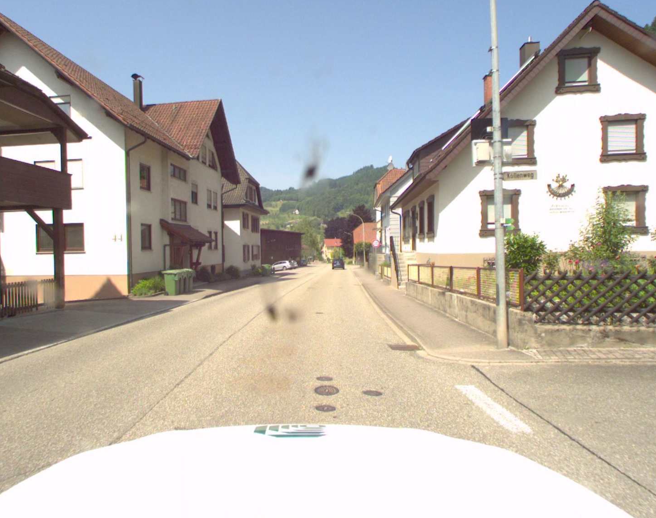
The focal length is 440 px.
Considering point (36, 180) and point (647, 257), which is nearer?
point (36, 180)

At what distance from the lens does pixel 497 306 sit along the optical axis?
7.46m

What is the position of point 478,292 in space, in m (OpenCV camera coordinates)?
(3.03, 0.67, 9.47)

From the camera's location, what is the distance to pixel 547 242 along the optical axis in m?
16.8

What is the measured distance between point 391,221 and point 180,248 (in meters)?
20.1

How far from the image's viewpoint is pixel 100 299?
18007 mm

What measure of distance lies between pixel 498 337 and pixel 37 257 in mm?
19491

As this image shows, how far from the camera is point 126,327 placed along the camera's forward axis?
10.4 metres

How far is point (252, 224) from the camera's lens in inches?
1708

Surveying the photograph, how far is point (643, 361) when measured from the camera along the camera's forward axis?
621 centimetres

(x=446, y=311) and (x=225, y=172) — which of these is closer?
(x=446, y=311)

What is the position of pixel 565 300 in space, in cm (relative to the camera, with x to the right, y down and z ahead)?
(355, 62, 715)

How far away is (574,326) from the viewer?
7151mm

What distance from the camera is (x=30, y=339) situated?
841cm

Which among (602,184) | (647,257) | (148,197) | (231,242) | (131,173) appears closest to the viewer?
(647,257)

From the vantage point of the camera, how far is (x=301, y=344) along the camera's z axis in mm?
8049

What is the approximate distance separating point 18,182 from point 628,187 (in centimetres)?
1924

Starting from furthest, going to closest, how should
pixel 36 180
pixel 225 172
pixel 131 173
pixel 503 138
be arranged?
pixel 225 172 → pixel 131 173 → pixel 36 180 → pixel 503 138

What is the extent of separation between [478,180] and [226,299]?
10.7 m

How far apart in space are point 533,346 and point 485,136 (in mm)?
3426

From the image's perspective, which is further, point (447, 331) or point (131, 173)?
point (131, 173)

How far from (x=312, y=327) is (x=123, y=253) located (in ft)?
40.2

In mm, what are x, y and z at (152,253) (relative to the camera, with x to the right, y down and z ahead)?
(-8745, -256, 20923)
